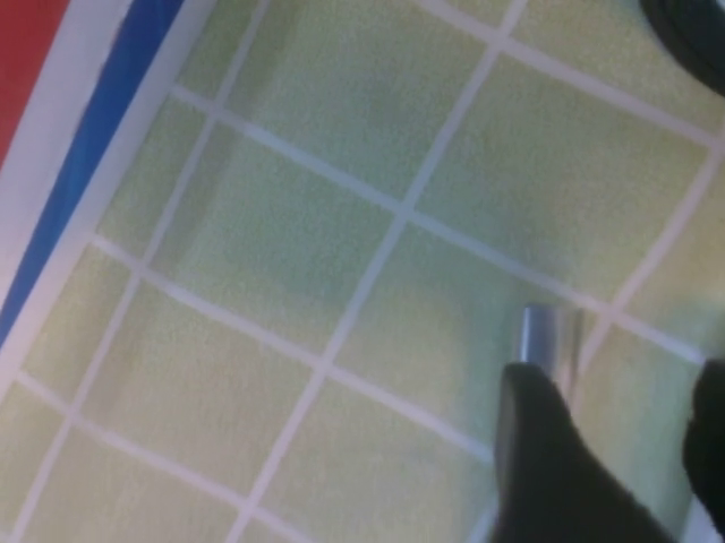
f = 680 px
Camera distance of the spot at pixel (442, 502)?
Around 155 millimetres.
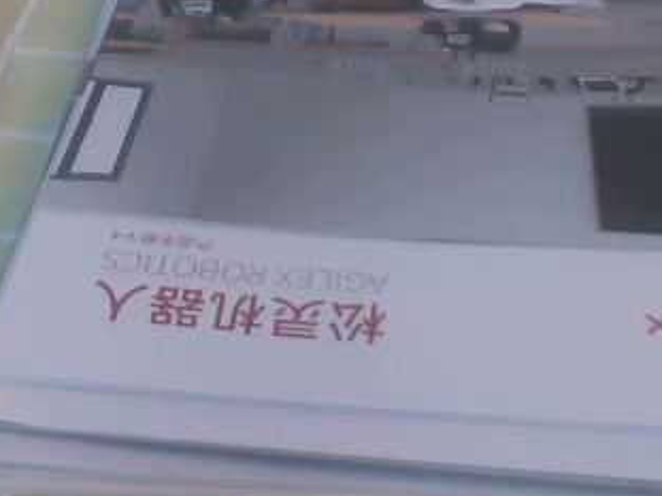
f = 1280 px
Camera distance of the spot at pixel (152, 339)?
Around 280 millimetres.
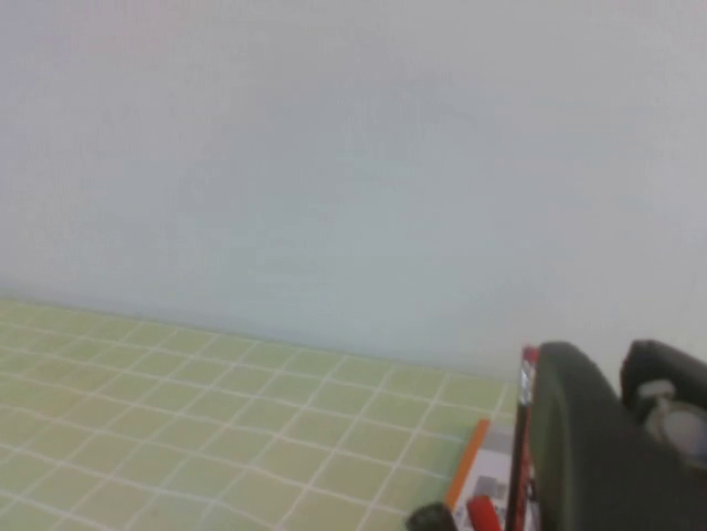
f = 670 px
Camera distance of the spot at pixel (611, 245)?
Around 467 millimetres.
